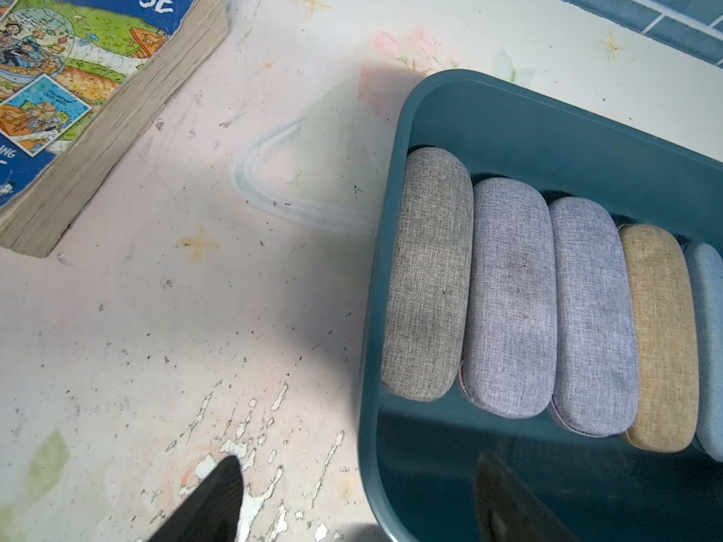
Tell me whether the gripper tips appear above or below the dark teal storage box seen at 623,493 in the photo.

Above

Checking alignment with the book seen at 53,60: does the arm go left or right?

Left

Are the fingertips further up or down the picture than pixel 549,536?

Up

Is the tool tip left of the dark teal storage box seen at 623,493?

Yes

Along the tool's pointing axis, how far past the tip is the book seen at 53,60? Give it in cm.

15.2 centimeters

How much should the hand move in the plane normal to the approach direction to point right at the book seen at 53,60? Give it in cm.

17.4 centimeters left, 10.8 centimeters up

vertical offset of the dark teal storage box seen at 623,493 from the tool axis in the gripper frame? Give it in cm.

15.2 centimeters down

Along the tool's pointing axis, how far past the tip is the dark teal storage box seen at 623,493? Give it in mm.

78 millimeters

